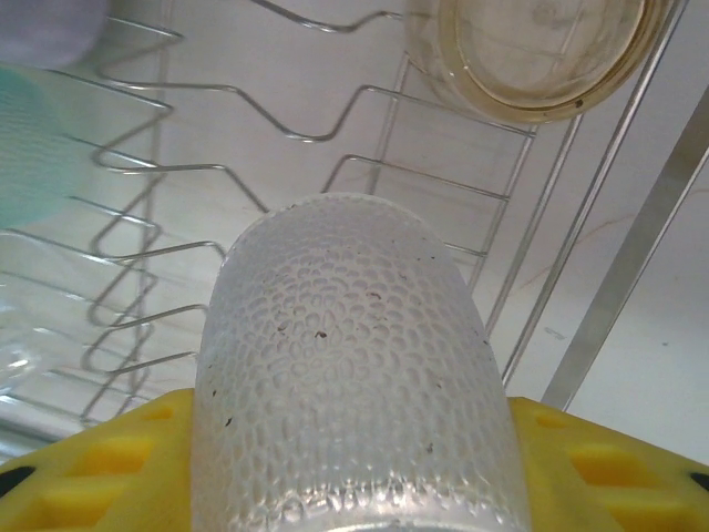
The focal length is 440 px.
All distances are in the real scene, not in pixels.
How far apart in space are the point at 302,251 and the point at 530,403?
0.052 metres

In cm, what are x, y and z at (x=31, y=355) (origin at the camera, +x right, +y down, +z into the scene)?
(-22.6, 6.3, 30.3)

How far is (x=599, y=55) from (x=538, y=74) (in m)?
0.015

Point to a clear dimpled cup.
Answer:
[345, 366]

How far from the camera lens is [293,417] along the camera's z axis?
0.205 feet

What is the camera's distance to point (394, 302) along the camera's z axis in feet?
0.247

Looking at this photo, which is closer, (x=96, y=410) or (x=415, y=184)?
(x=415, y=184)

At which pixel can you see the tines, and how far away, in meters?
(145, 166), 0.242 meters

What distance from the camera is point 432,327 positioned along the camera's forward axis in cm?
7.4

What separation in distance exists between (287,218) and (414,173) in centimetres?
14.6

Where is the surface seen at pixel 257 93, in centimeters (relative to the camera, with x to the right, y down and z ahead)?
(-4.9, -8.8, 22.2)

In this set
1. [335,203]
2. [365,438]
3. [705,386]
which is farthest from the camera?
[705,386]

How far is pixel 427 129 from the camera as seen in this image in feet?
0.715

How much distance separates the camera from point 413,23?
0.663 ft

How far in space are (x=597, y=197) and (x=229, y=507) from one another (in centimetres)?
22.6

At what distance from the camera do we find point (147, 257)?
26.3 cm

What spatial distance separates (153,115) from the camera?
0.759ft

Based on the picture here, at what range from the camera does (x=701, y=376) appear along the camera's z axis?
247mm

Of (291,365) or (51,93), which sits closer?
(291,365)

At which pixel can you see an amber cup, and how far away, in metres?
(533, 50), 0.112 metres
